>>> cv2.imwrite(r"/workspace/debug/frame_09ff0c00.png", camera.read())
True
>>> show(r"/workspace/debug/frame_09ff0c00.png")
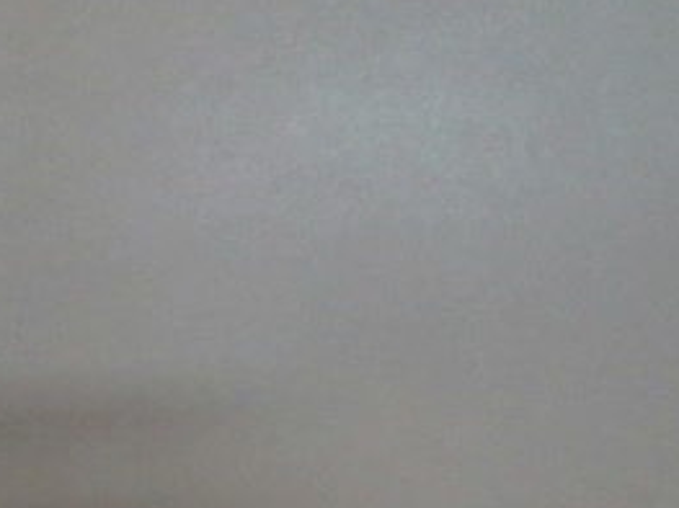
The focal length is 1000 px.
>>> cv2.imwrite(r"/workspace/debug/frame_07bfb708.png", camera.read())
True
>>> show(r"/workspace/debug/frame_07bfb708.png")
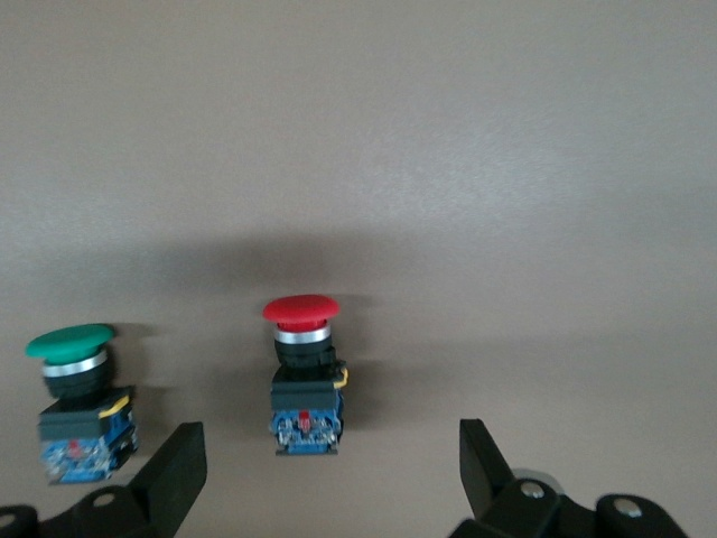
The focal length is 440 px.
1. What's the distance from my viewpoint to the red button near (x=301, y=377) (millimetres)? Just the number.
222
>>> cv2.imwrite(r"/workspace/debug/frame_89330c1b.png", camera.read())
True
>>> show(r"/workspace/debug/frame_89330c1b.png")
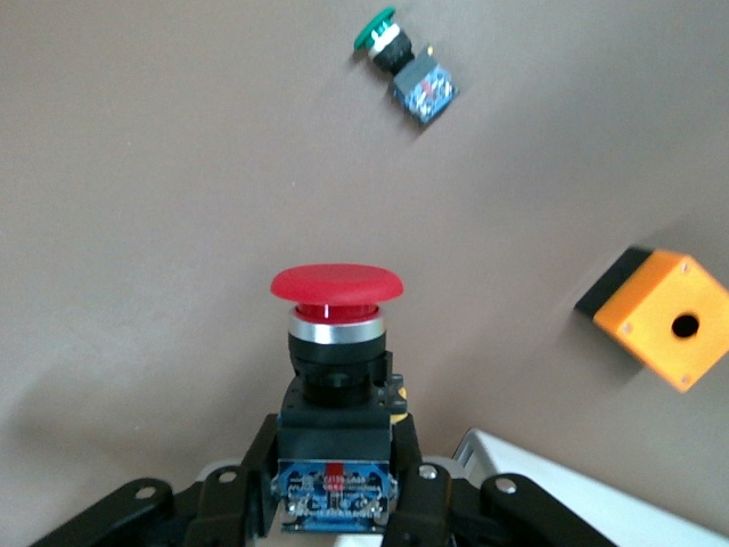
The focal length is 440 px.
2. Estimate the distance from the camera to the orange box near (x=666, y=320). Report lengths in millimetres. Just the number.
317
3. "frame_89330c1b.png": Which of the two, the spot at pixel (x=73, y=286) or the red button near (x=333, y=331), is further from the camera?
spot at pixel (x=73, y=286)
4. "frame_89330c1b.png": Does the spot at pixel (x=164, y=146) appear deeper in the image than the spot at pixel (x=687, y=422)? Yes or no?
No
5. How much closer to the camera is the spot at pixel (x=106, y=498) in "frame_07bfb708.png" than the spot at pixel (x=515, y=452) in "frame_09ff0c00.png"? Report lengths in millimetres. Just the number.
512
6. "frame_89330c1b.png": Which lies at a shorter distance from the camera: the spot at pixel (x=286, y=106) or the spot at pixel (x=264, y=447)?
spot at pixel (x=264, y=447)
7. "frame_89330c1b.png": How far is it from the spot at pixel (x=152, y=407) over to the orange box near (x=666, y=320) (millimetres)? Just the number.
420
